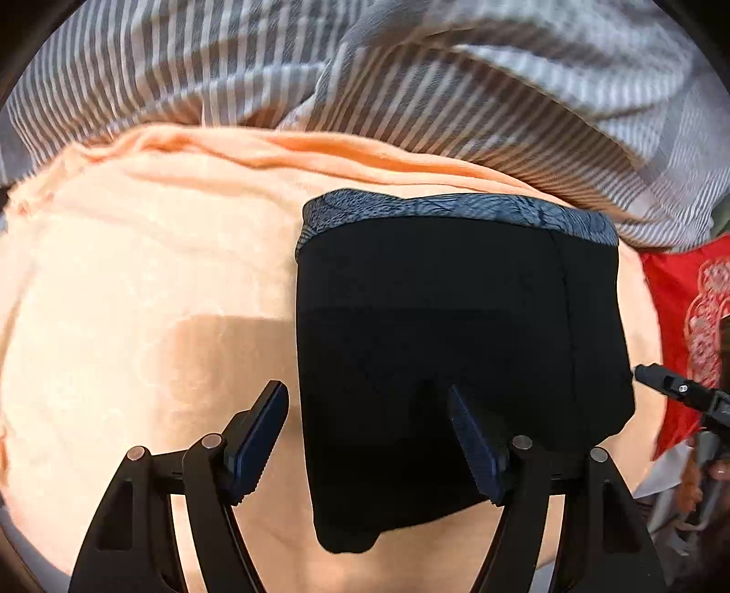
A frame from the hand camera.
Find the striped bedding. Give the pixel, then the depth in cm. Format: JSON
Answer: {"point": [456, 91], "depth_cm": 16.8}
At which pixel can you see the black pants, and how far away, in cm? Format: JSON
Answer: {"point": [456, 365], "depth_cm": 12.8}
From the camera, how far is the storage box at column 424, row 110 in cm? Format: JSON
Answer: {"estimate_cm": null}
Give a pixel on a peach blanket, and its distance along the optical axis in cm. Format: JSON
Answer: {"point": [136, 296], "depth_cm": 14.3}
